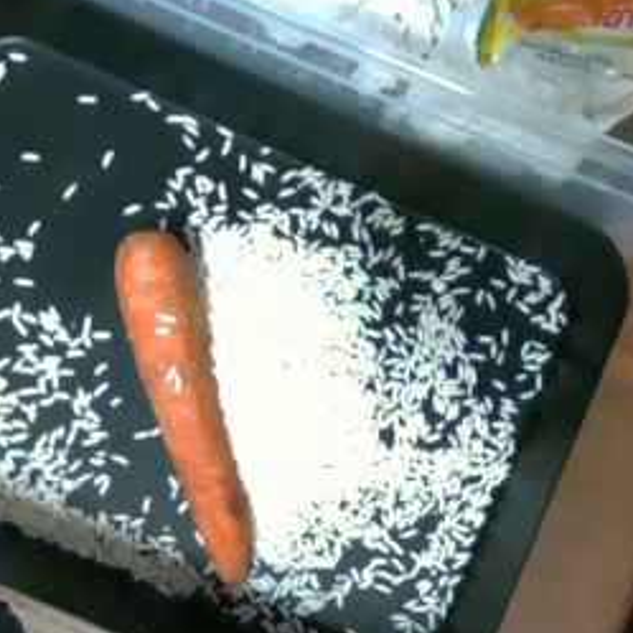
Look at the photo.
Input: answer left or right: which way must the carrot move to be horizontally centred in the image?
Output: right
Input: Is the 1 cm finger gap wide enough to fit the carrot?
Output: nope
